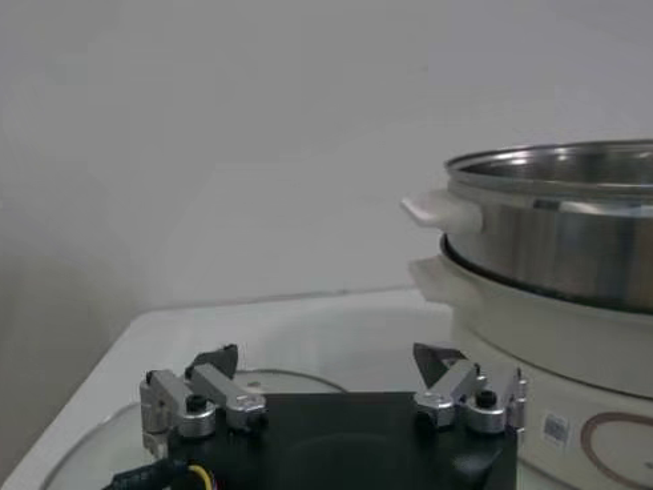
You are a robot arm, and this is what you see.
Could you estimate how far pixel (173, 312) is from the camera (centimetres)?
Close to 65.7 centimetres.
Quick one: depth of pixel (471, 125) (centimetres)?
About 63.7 centimetres.
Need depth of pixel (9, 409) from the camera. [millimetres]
It's roughly 690 millimetres from the lens.
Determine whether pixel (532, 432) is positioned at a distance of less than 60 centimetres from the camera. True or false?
True.
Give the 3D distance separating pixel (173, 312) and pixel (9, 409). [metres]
Best guess: 0.338 metres.
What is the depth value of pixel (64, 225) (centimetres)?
About 61.7 centimetres.
